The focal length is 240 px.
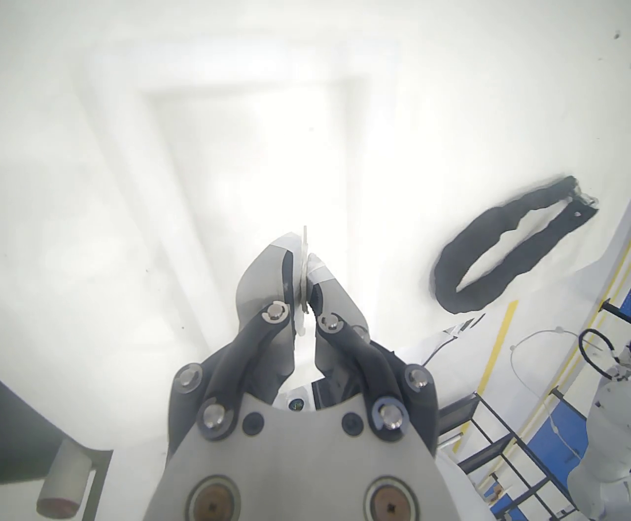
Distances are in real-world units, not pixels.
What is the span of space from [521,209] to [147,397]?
1.605ft

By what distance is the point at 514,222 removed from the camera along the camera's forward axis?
27.0cm

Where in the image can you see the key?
(305, 243)

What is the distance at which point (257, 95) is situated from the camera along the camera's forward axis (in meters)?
0.156

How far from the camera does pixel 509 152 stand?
0.248m

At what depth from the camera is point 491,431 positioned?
228.1 cm

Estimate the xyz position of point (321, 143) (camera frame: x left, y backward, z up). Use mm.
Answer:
(-12, -183, 91)

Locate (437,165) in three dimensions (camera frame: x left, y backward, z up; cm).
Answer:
(-12.9, -22.8, 9.3)

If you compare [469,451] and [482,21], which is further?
[469,451]

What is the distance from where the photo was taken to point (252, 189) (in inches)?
7.17

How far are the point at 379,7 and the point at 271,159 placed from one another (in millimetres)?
130

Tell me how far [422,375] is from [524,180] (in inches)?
13.29

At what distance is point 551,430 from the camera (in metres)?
2.595

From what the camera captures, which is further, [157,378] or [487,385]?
[487,385]

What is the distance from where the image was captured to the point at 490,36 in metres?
0.182

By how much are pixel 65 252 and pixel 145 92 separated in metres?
0.131

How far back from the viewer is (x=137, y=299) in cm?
20.1

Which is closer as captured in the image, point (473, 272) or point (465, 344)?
point (473, 272)
